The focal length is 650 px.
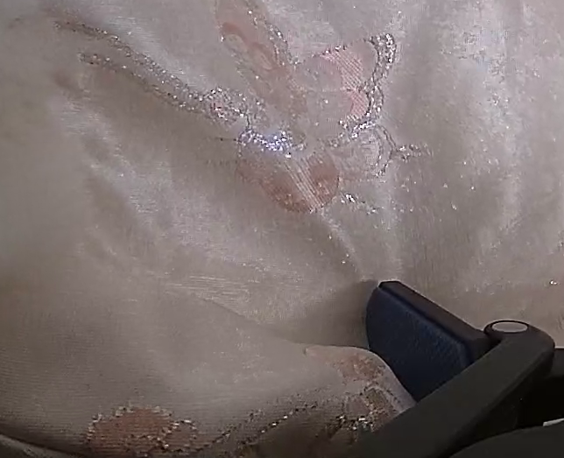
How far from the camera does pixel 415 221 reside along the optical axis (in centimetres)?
15.1

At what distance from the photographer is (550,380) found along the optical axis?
9.6 cm

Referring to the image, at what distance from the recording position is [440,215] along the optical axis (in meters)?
0.154

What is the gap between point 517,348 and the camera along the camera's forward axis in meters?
0.098

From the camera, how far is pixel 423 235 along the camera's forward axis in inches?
5.97

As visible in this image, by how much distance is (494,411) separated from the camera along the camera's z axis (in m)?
0.083

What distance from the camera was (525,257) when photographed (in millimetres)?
158
